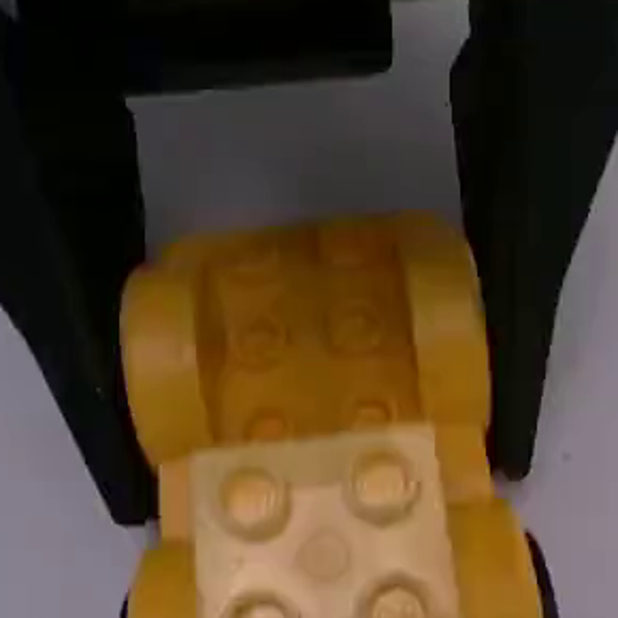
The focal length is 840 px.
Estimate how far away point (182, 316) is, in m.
0.124
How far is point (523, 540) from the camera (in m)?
0.115
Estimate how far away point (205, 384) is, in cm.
12.5
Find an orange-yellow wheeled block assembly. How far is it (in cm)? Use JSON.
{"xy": [342, 553], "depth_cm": 10.7}
